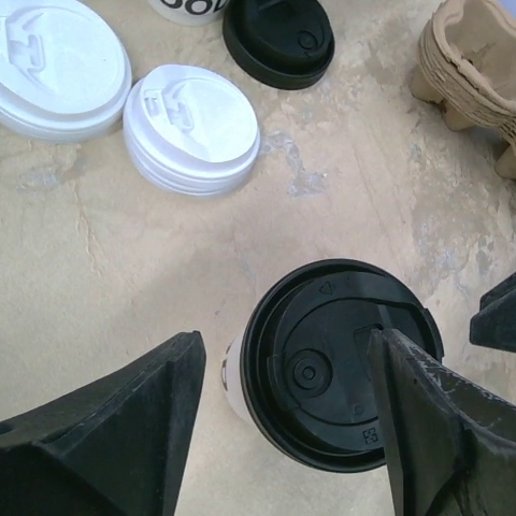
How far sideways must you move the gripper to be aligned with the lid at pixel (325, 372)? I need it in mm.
12 mm to the right
